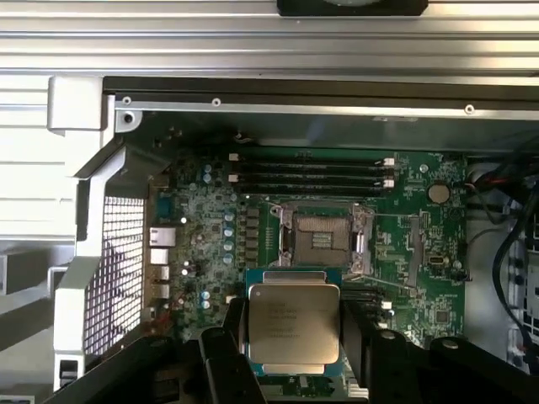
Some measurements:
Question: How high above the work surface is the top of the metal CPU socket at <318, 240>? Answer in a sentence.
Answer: Its top is 0.022 metres up.

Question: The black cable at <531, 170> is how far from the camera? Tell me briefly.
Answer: Approximately 0.324 metres.

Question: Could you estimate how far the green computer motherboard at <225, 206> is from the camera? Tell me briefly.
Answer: About 0.333 metres.

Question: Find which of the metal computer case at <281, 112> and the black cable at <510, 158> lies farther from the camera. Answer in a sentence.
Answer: The black cable sits farther back.

